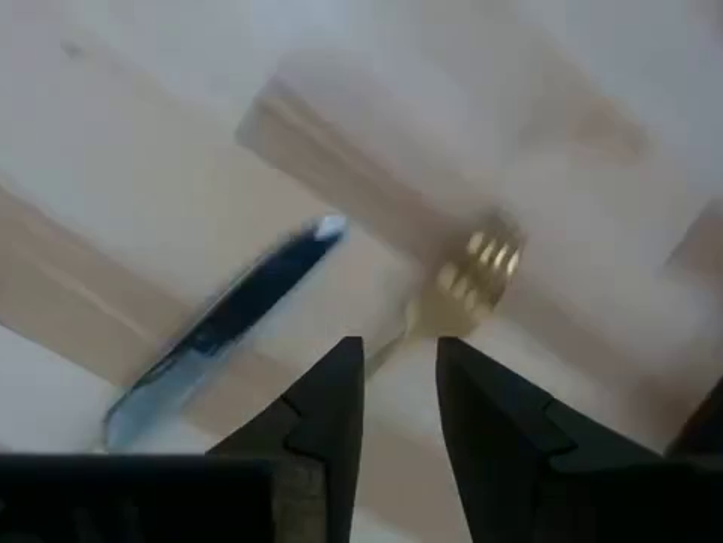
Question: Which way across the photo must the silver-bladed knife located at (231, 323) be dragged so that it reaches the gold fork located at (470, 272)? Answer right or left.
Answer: right

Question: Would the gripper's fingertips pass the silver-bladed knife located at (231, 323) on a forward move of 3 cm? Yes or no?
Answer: No

